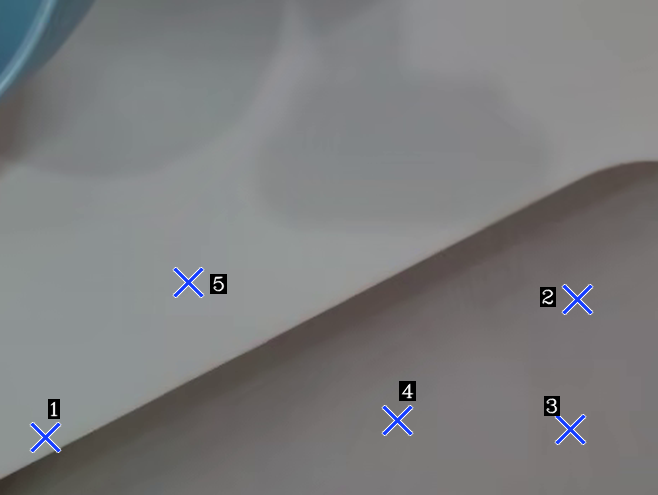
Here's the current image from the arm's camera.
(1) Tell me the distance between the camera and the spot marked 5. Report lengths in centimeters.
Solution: approx. 35.5 centimetres
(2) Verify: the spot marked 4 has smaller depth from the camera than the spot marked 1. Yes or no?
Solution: yes
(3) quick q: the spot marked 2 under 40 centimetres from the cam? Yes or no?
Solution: yes
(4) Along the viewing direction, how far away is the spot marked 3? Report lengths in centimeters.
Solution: approx. 26.6 centimetres
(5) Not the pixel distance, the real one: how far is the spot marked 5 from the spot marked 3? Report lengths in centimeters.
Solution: approx. 16.4 centimetres
